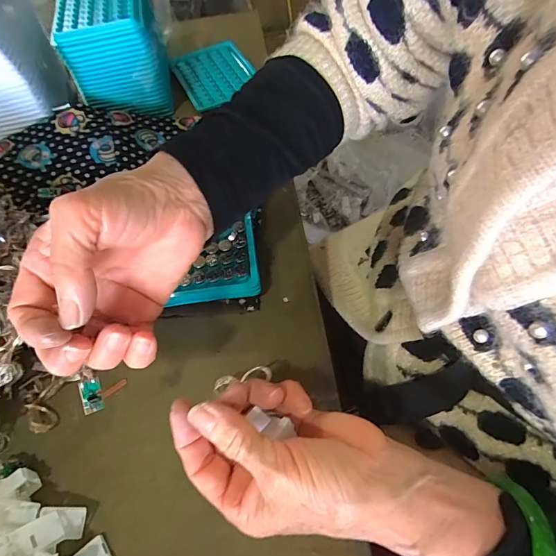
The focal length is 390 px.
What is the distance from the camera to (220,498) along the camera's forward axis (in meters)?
0.217

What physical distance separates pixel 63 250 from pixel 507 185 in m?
0.192

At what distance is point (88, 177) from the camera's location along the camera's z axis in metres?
0.411

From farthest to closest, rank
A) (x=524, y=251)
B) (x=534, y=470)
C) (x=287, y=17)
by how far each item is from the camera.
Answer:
1. (x=287, y=17)
2. (x=534, y=470)
3. (x=524, y=251)

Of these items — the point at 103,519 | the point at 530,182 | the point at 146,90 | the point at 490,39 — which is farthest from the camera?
the point at 146,90

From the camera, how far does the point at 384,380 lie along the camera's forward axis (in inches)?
13.53

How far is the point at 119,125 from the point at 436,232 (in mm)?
357

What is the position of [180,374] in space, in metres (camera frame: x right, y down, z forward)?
(-0.077, 0.077, 0.306)

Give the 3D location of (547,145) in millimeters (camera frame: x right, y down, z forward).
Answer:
(90, -44, 138)

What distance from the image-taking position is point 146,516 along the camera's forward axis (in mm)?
253

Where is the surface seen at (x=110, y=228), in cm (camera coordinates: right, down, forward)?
(-8.4, -2.4, 19.6)

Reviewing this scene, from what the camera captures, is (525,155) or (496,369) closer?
(525,155)

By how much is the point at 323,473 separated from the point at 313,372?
0.365 feet

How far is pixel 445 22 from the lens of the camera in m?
0.254

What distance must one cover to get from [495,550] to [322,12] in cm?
37.5

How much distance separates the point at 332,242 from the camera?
0.474 meters

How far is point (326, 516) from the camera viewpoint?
0.622 ft

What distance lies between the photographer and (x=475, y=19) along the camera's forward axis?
22.1 centimetres

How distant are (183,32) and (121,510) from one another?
2.073 ft

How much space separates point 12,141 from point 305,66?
1.074 ft

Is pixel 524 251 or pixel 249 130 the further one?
pixel 249 130

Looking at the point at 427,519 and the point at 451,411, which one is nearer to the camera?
the point at 427,519

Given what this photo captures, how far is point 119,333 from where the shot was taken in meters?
0.206
